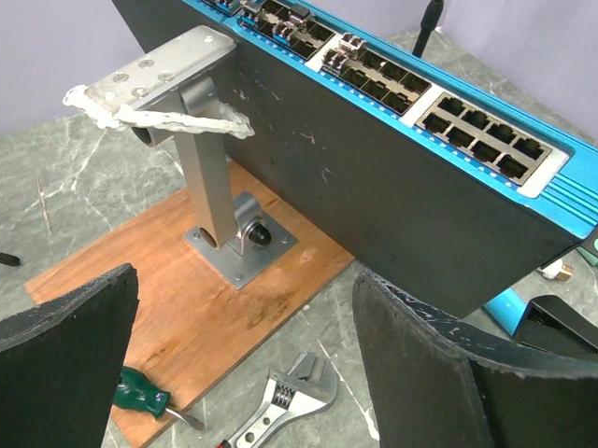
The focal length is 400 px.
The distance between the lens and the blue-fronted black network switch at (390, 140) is 22.9cm.
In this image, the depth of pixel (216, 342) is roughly 40.5cm.
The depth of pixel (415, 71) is 22.8cm.
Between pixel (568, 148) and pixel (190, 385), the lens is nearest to pixel (568, 148).
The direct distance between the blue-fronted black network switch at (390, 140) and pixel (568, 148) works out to 8.1cm.
